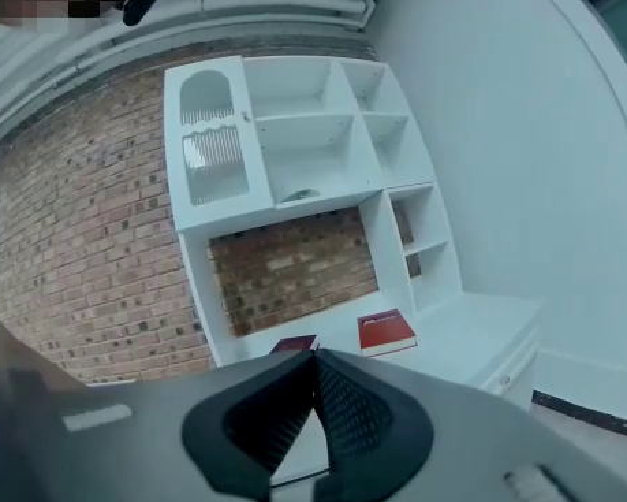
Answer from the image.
**Question:** does pixel (221, 84) sit closer to the lens than pixel (488, 237) does
(Y/N)
**Answer:** Y

**Question:** Tell me the distance from the camera to the brick wall at pixel (297, 268).
**Answer:** About 93.3 cm from the camera.

**Question:** Camera-to-pixel (480, 118) range?
**Answer:** The camera is 69.1 cm from pixel (480, 118).

**Question:** What depth would a depth sensor at the camera report for pixel (506, 271)?
**Answer:** Roughly 77.7 cm.

